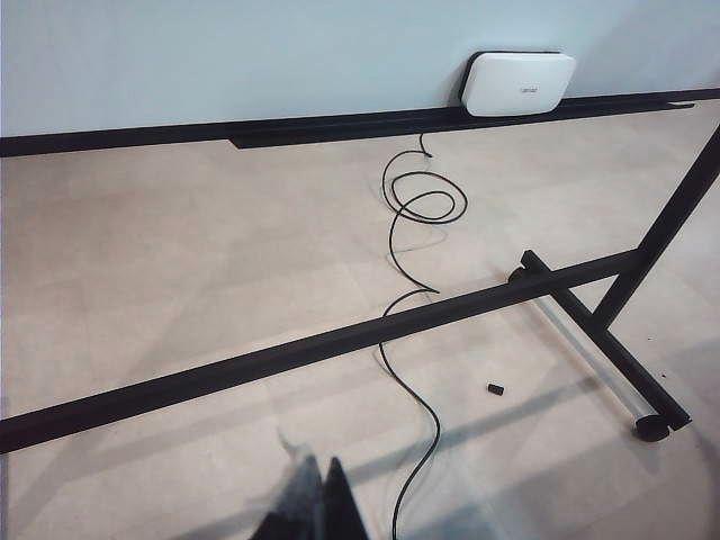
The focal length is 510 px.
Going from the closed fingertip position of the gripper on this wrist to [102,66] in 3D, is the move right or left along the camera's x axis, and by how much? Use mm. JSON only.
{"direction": "left", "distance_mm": 191}

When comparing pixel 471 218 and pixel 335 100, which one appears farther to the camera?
pixel 471 218

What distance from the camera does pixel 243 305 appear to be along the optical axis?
119.2 centimetres

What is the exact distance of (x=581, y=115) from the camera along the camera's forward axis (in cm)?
62.0

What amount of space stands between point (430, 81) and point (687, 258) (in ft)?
4.69

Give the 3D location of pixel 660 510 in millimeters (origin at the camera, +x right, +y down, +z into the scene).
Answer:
(555, 456, 975)

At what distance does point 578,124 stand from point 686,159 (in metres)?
0.45

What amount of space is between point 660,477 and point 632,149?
59.33 inches

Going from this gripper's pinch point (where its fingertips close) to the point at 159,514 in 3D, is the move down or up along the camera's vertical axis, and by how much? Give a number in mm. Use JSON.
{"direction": "down", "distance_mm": 363}

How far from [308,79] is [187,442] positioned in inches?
29.09

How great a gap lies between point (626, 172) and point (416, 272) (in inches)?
43.53

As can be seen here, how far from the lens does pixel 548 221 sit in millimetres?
1632

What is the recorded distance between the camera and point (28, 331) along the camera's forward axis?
1061 mm

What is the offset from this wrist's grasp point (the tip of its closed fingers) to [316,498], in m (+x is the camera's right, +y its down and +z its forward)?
(-0.083, 0.362, 0.806)

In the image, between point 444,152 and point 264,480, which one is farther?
point 444,152

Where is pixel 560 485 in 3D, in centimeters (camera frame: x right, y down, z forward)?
(36.6, 41.0, 98.3)

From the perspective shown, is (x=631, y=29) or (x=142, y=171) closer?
(x=631, y=29)

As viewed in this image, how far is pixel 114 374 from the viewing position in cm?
102.0

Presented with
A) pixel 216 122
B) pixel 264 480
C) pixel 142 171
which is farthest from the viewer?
pixel 142 171

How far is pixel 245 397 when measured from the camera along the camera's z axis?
1022 mm

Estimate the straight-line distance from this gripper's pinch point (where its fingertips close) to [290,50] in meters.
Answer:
0.41

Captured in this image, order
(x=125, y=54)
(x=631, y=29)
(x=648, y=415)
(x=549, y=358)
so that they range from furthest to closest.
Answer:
1. (x=549, y=358)
2. (x=648, y=415)
3. (x=631, y=29)
4. (x=125, y=54)

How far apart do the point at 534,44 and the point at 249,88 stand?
0.996 ft

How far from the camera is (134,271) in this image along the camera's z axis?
1220 millimetres

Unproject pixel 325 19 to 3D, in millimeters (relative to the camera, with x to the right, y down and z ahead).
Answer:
(-37, -210, 429)

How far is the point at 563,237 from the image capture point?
5.165 feet

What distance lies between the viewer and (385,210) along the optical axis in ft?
5.06
